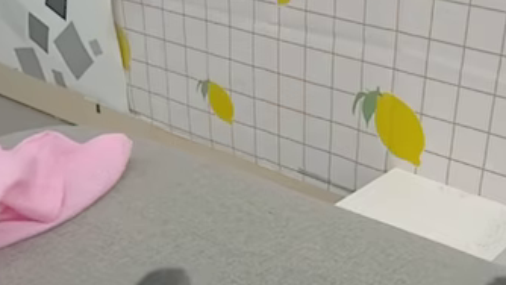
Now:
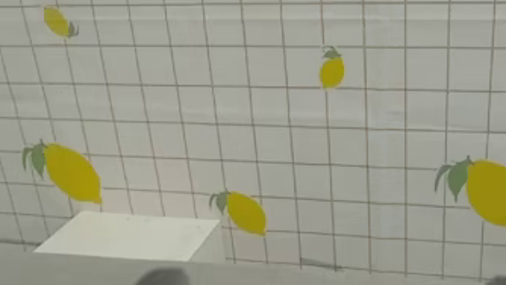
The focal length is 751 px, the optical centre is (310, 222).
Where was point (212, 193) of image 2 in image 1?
out of view
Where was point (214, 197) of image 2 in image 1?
out of view
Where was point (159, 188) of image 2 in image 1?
[484, 166]
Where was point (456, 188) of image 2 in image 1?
out of view
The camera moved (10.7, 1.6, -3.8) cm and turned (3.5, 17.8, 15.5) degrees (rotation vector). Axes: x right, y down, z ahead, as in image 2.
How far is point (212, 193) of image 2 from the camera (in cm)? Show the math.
Match in image 1: out of view, so can't triangulate
Depth by eye ≈ 101.0 cm
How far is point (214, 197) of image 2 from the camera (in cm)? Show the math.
Match in image 1: out of view, so can't triangulate
Depth by eye ≈ 101.5 cm
